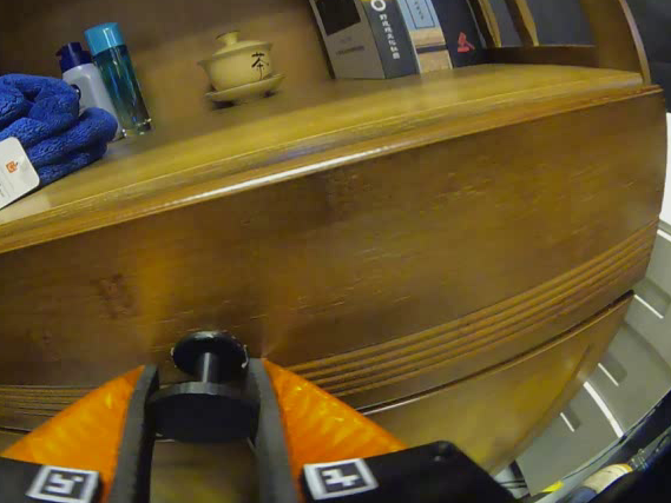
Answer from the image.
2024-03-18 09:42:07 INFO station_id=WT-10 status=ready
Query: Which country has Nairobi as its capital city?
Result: Kenya
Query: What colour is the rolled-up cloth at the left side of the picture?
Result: The cloth is blue.
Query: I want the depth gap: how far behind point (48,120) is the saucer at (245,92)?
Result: 7.1 inches
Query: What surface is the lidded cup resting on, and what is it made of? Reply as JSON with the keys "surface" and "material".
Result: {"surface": "shelf", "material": "wood"}
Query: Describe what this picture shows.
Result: A gripper with orange-sided fingers is at a dark round knob on a wooden drawer front, with a lidded cup, bottles, a cloth and boxes on the shelf above.
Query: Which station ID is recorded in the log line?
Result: WT-10
